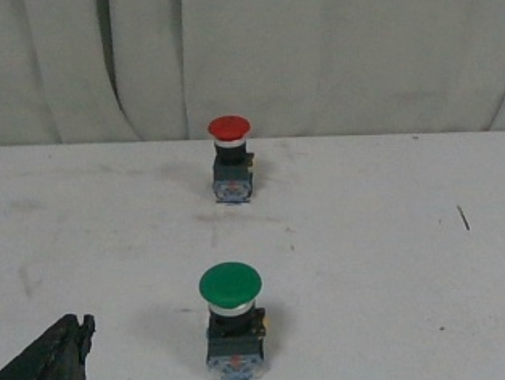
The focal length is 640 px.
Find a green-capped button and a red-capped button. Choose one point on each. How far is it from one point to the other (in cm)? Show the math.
Green-capped button: pixel (229, 285), depth ≈ 38.9 cm
Red-capped button: pixel (229, 129), depth ≈ 56.9 cm
Gap in the image plane ≈ 10.8 cm
Depth gap = 56.9 - 38.9 = 18.0 cm
Straight-line distance = √(gap in the image plane² + depth gap²) = √(10.8² + 18.0²) = 21.0 cm
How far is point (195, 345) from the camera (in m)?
0.449
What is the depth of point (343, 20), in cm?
61.6
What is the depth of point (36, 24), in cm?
60.6
